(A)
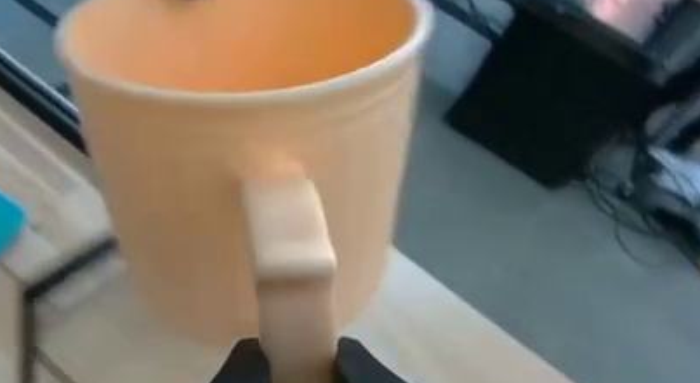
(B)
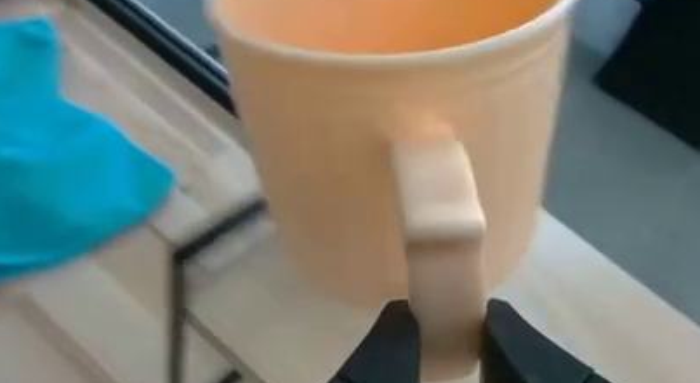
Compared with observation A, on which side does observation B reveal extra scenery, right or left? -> Left
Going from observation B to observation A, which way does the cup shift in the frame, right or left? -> Left
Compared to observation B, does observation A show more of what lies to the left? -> No
